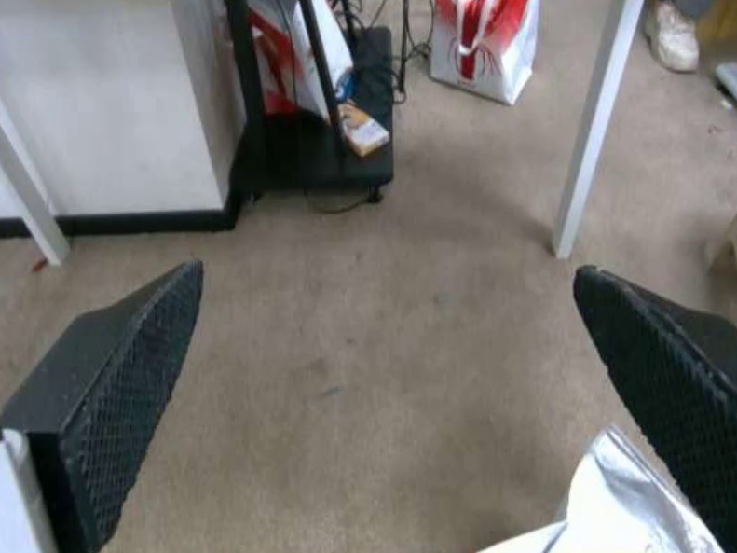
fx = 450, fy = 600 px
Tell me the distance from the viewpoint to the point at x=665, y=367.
9.1 cm

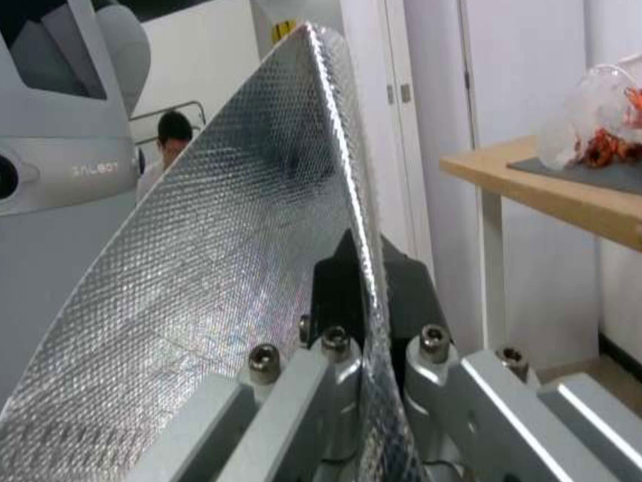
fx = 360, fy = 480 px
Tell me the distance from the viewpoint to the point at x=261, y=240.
17.8 cm

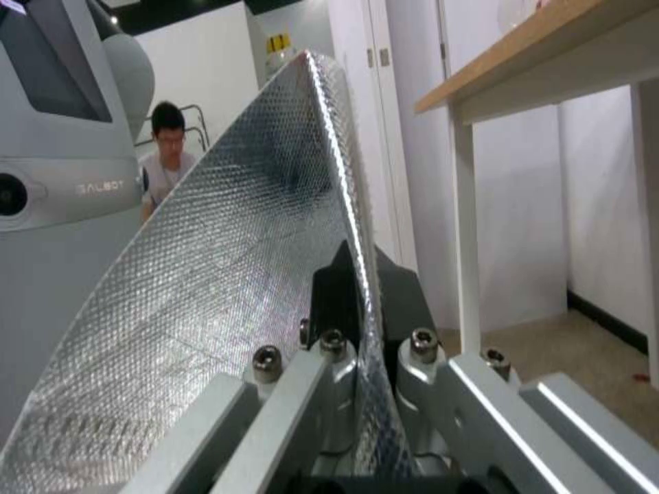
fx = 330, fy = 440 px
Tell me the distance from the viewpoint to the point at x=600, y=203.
112.9 cm

